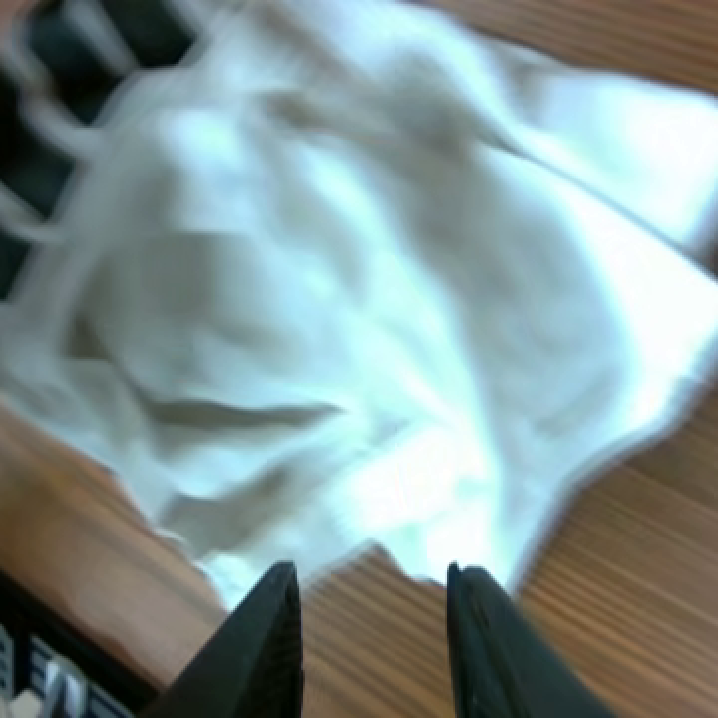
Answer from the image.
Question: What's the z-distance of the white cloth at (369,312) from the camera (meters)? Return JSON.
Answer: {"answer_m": 0.190}

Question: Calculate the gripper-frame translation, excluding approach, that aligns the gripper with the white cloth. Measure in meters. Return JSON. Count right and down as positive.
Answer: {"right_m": -0.006, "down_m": -0.004}

